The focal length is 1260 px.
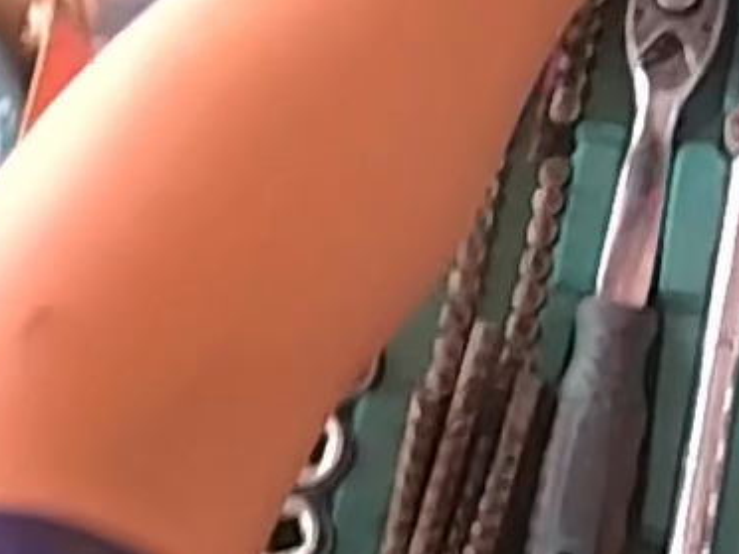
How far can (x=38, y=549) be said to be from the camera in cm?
21.4

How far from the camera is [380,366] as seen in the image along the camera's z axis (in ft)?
1.534

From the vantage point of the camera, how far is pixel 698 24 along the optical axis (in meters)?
0.463

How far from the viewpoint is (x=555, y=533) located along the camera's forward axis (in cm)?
42.7

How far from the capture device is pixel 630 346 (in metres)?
0.429

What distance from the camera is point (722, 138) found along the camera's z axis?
454mm

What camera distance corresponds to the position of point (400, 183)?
27.3cm

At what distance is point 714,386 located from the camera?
435 mm

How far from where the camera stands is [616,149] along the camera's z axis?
1.526ft

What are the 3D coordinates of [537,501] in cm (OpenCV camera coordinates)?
(5.9, 7.7, 43.4)
